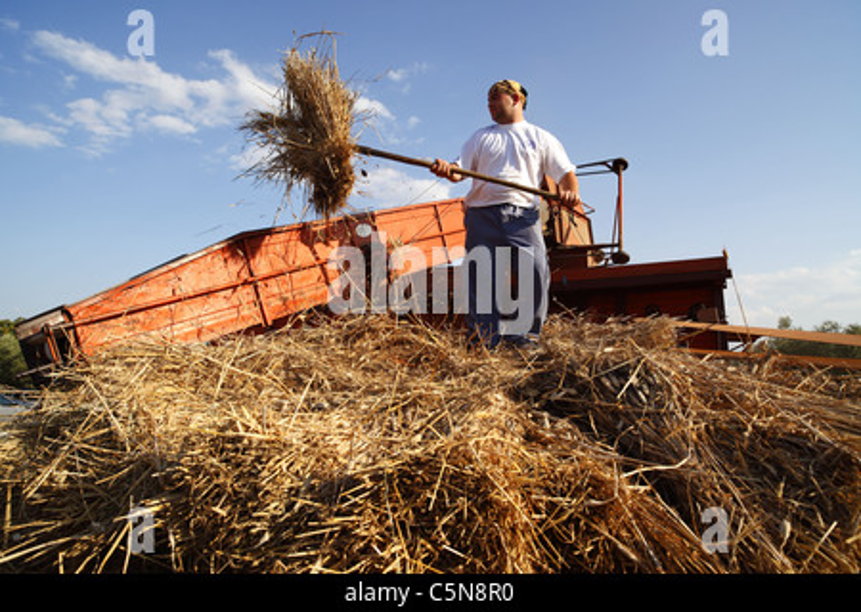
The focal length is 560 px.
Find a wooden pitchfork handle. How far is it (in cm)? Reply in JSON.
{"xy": [462, 171], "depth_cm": 335.6}
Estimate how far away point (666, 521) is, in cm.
178.5
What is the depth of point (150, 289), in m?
3.781
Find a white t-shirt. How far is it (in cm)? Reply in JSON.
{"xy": [511, 163], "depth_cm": 355.7}
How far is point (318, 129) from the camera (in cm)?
328.1
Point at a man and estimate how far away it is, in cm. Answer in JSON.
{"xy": [509, 215], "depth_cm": 346.7}
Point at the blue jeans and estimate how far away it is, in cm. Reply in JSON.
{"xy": [506, 274], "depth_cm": 344.2}
